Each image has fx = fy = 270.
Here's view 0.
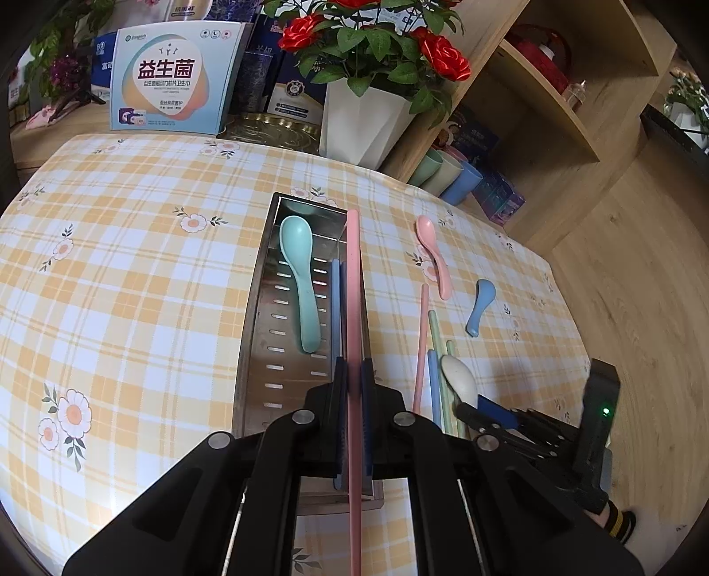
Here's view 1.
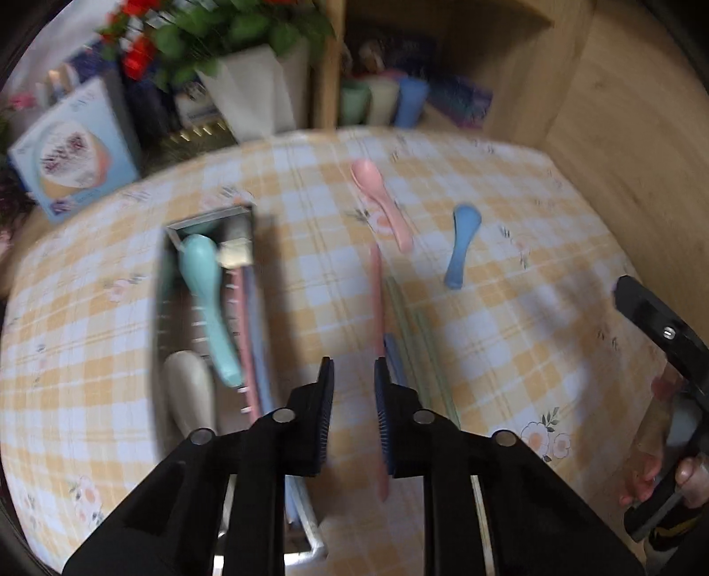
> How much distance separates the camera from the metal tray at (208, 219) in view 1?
228 mm.
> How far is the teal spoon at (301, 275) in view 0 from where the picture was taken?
251 mm.
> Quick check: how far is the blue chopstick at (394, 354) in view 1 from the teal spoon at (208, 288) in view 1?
167 mm.
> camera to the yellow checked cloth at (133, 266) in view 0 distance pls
197 mm.
